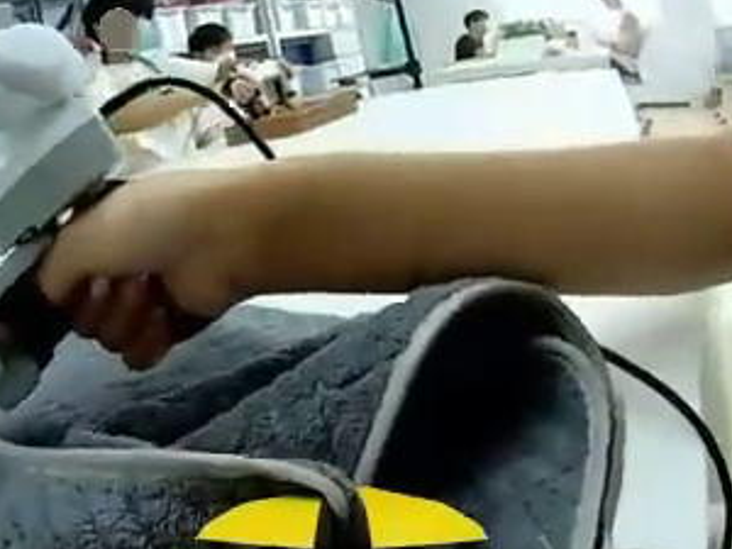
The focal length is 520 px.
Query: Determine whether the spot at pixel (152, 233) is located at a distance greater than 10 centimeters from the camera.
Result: yes
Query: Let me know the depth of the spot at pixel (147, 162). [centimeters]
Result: 147.2 centimeters
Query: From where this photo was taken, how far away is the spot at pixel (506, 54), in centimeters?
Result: 317.3 centimeters
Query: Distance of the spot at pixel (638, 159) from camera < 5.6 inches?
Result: no
